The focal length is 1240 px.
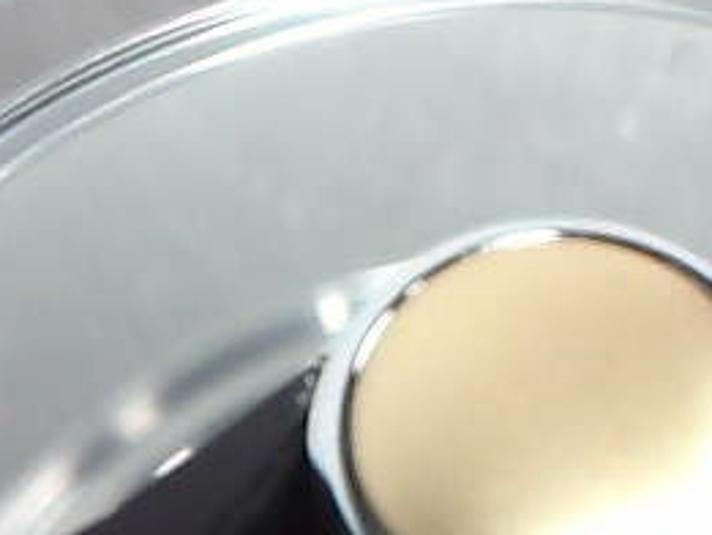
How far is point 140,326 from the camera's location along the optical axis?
184mm

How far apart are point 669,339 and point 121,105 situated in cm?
11.5

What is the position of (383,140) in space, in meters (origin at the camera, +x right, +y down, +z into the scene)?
(0.004, -0.020, 0.198)

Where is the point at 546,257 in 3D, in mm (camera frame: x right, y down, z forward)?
(17, -1, 111)

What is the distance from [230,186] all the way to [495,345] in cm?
9.6

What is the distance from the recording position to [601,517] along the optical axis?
9.4cm

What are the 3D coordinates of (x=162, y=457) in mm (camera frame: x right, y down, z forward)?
(-25, 25, 173)

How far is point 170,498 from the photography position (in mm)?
103

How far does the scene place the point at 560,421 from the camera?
100 mm

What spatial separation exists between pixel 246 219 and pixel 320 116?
0.81 inches

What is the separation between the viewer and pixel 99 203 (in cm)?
19.0

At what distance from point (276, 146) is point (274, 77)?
1.2cm

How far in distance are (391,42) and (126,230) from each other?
0.051 metres

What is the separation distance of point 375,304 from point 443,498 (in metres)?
0.021

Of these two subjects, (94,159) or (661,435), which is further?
(94,159)

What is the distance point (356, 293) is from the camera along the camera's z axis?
7.38 inches

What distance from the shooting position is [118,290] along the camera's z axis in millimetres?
186

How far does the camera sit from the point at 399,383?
105 millimetres

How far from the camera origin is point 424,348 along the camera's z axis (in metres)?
0.107
